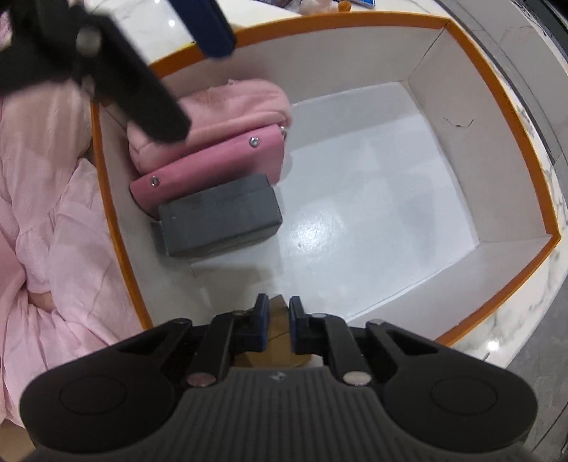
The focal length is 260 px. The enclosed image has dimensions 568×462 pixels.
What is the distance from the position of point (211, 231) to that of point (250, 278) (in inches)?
3.57

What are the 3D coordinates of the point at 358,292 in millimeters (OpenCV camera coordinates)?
(70, 49, 253)

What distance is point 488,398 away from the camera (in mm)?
42

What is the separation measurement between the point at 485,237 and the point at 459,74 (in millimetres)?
189

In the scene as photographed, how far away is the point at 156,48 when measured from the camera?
0.23 m

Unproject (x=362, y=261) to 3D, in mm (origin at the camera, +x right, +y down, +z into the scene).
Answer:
(74, 18, 254)

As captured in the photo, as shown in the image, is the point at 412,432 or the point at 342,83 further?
the point at 342,83

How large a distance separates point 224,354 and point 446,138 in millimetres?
317

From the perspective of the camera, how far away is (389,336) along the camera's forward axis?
75mm

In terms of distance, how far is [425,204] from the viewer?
0.26 metres

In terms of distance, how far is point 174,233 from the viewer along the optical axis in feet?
0.54

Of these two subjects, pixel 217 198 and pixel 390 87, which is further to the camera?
pixel 390 87

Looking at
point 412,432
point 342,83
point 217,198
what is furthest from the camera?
point 342,83

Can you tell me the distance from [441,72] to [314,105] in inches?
6.04

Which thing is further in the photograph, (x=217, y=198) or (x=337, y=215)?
(x=337, y=215)

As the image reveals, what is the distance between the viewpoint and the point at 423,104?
0.26 meters

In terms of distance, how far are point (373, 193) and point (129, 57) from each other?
24.3cm

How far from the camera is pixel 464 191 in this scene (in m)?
0.26

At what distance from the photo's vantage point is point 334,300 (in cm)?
25.1

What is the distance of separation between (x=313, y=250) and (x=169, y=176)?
149 millimetres

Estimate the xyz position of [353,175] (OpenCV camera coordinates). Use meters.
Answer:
(0.067, -0.070, 0.259)

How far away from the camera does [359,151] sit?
0.26m

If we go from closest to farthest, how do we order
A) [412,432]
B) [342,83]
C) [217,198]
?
[412,432], [217,198], [342,83]
